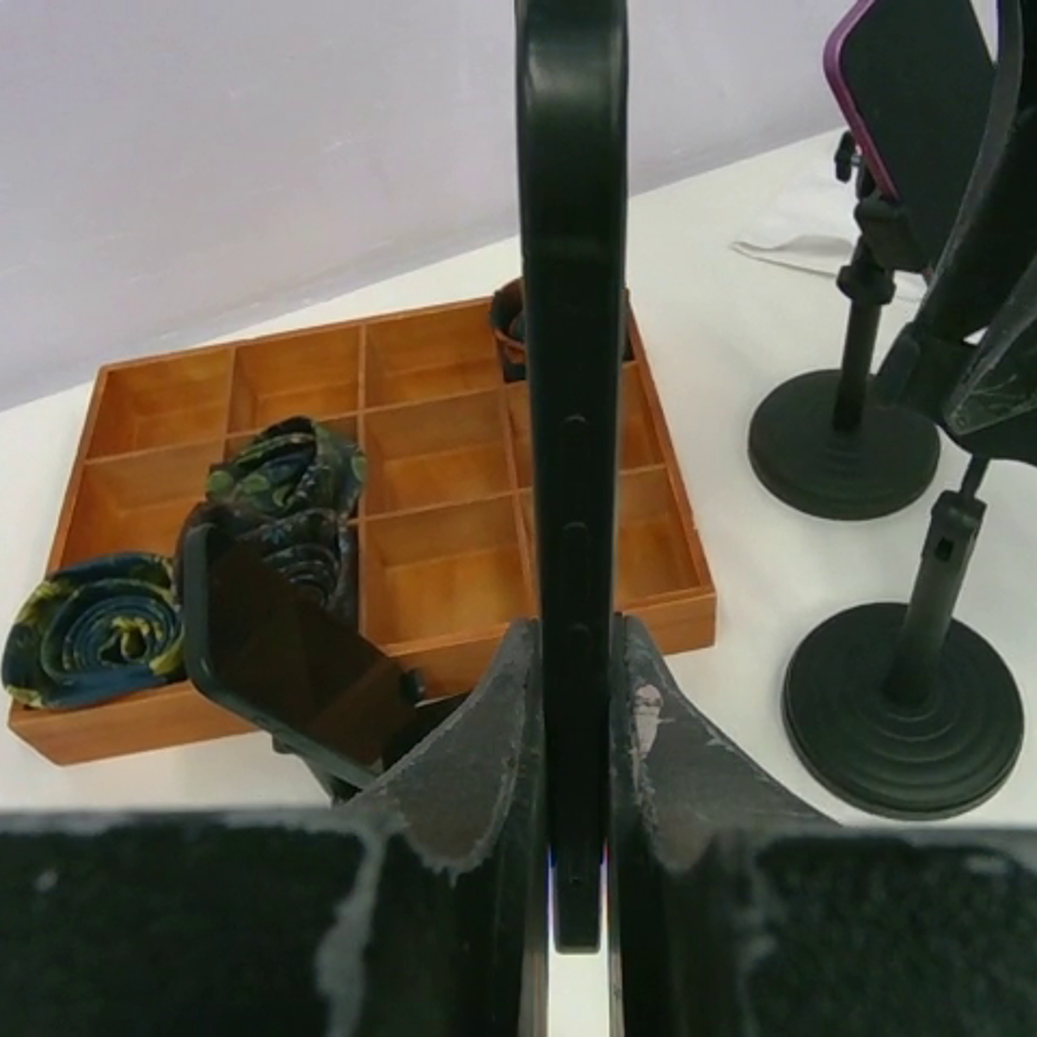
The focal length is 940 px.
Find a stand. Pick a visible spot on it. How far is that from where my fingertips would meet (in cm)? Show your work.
Where the fingertips would meet: pixel (581, 638), depth ≈ 14.9 cm
Stand: pixel (899, 690), depth ≈ 43.5 cm
Forward = object depth - fingertip depth = 43.5 - 14.9 = 28.6 cm
Right of the fingertips ≈ 14.5 cm
Down from the fingertips ≈ 6.0 cm
Distance = sqrt(forward^2 + right^2 + down^2) = sqrt(28.6^2 + 14.5^2 + 6.0^2) = 32.6 cm
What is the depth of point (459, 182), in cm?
70.0
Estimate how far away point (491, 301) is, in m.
0.569
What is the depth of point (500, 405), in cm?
56.1
